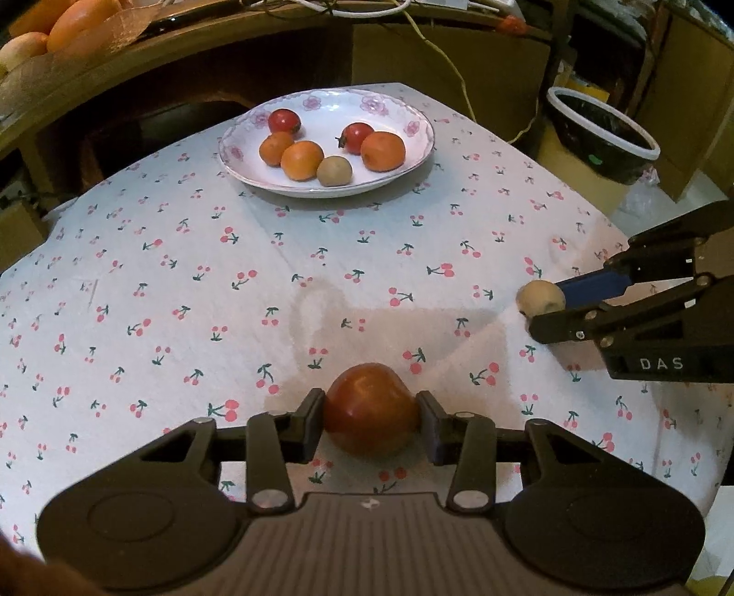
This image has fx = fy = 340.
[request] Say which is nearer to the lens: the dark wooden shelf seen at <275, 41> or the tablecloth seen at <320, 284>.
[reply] The tablecloth.
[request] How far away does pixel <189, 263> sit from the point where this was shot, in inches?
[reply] 8.5 in.
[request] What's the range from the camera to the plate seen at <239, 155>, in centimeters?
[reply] 25.2 cm.
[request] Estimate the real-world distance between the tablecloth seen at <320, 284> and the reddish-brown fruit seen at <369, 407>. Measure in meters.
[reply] 0.100 m.
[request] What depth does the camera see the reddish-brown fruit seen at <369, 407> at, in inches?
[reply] 5.2 in.
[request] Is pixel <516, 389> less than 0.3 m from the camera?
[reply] Yes.
